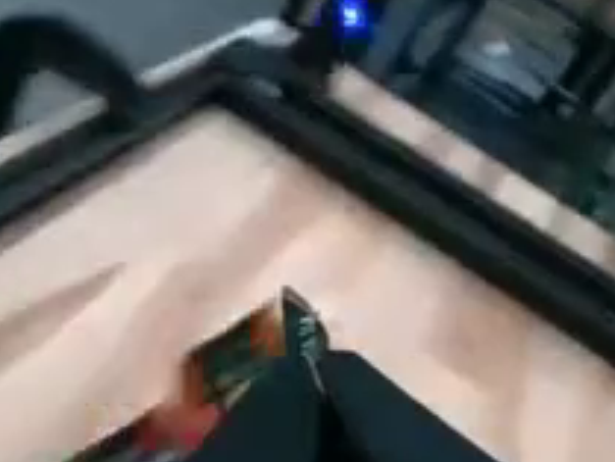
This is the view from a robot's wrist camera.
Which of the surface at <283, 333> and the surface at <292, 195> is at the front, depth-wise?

The surface at <283, 333>

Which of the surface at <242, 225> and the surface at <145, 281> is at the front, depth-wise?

The surface at <145, 281>

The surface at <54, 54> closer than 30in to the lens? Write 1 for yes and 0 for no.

1

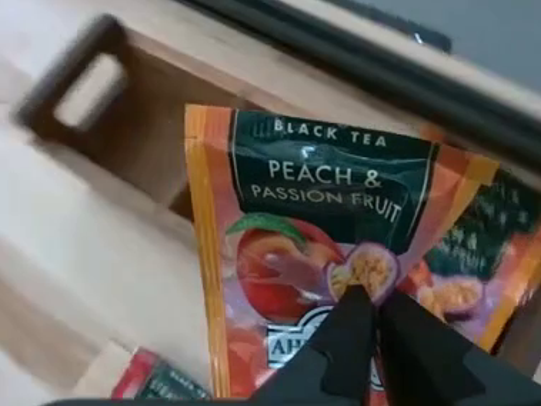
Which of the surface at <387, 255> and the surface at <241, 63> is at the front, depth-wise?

The surface at <387, 255>

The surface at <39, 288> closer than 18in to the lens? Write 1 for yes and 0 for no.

1

